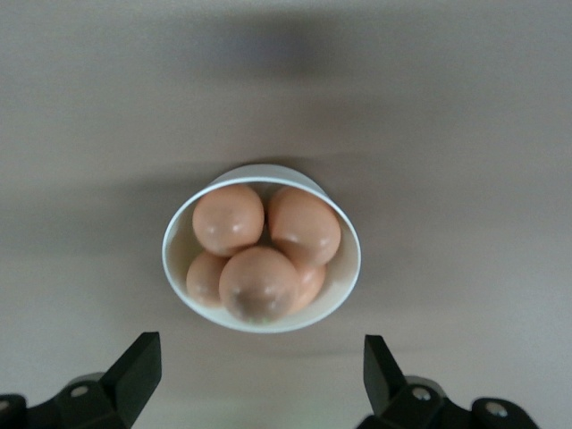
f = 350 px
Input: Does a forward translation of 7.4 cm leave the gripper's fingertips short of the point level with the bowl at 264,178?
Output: No.
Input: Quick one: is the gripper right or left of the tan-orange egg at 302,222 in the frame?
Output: Left.
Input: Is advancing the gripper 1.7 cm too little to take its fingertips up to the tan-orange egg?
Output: Yes.
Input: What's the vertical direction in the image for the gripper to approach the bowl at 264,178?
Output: Up.
